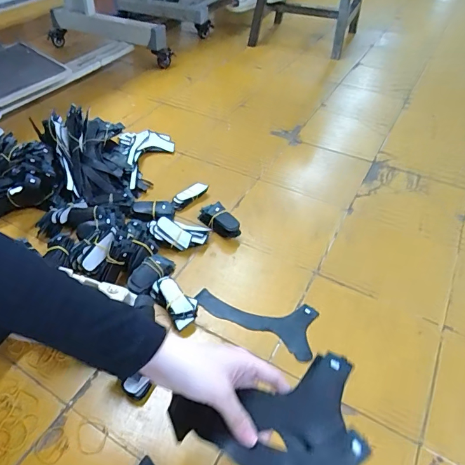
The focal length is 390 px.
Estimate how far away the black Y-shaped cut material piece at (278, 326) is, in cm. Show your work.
Edge pixels: (196, 295), (313, 357)
Actual size ≈ 21.4 cm
Size in the image = √((313 − 196)² + (357 − 295)²) = 132 px
Depth = focal length × actual size ÷ size in the image = 390 × 21.4 ÷ 132 = 63.2 cm
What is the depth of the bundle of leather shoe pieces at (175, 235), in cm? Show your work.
Edge pixels: (148, 226), (206, 241)
Actual size ≈ 11.4 cm
Size in the image = √((206 − 148)² + (241 − 226)²) = 60 px
Depth = focal length × actual size ÷ size in the image = 390 × 11.4 ÷ 60 = 74.1 cm
